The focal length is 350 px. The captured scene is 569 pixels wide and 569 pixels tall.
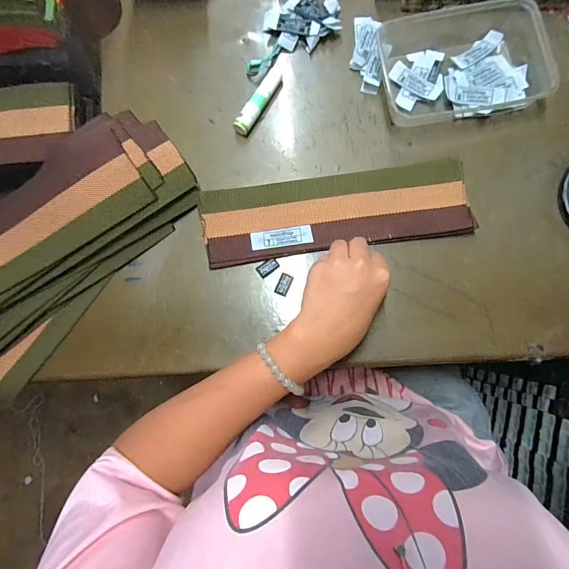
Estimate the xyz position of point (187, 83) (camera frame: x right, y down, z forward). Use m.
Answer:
(-0.115, -0.238, 0.420)

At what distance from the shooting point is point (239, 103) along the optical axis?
0.415 metres

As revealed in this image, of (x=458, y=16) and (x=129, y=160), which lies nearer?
(x=129, y=160)

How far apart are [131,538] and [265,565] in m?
0.108

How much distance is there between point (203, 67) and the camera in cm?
42.4

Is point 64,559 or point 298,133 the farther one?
point 298,133

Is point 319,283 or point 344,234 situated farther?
point 344,234

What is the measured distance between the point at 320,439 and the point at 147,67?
1.519ft

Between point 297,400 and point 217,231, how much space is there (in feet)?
0.751

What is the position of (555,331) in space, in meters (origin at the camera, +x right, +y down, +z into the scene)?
(0.274, 0.048, 0.358)

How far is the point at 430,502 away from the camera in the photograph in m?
0.224

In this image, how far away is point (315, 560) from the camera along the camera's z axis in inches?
7.36

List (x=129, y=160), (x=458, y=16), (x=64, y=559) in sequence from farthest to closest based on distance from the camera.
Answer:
1. (x=458, y=16)
2. (x=129, y=160)
3. (x=64, y=559)

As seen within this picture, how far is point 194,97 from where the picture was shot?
417 millimetres

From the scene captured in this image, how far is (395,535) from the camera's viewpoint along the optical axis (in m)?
0.208

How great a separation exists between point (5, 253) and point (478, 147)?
517 millimetres

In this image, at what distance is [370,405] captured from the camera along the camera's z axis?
0.423 m

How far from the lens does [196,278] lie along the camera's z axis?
0.383m

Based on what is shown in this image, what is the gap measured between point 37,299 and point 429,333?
41.9 cm

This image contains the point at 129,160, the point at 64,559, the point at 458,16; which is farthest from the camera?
the point at 458,16

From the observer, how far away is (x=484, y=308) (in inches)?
14.42

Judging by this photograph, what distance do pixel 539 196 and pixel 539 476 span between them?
1.689 feet

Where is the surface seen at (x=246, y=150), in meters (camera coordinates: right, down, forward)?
(-0.044, -0.154, 0.407)
